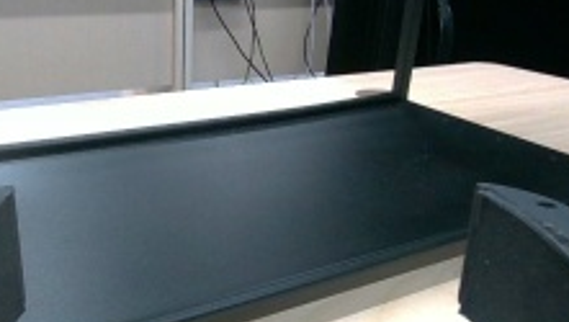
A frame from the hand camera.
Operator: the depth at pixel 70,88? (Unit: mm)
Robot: 1406mm
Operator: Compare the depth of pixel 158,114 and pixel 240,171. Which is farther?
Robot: Pixel 158,114
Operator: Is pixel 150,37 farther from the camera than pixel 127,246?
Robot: Yes
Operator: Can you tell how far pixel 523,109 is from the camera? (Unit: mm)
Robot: 494mm
